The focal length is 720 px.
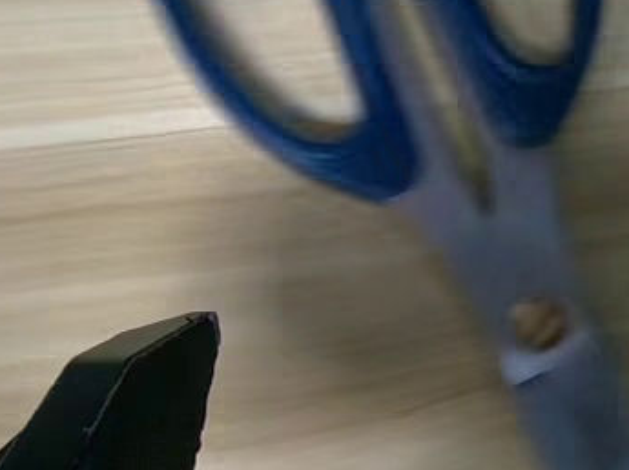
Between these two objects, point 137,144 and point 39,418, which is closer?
point 39,418

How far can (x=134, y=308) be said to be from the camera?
13.7 cm

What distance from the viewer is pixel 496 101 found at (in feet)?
0.44

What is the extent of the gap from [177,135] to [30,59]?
0.109 feet

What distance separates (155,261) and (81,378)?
63 millimetres

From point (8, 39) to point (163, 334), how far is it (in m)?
0.09

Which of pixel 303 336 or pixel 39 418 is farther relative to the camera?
pixel 303 336

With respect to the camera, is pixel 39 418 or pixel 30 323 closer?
pixel 39 418

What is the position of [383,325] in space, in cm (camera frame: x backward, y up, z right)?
(-13.3, -1.7, 1.3)

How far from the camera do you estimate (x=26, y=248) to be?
14.1 centimetres

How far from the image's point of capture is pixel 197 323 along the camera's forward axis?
3.90 inches

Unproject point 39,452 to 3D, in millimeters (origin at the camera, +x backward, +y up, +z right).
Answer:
(-67, -20, -25)

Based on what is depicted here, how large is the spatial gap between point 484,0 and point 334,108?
0.04m

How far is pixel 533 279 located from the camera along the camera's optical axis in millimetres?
128

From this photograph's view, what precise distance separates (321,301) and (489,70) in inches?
2.14

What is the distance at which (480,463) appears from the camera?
0.13 metres

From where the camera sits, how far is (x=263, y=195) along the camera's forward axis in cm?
14.0

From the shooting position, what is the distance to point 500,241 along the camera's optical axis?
0.13 metres

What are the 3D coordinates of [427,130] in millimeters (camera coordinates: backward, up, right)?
(-135, 20, 22)

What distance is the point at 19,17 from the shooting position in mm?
150

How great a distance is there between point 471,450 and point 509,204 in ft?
0.15
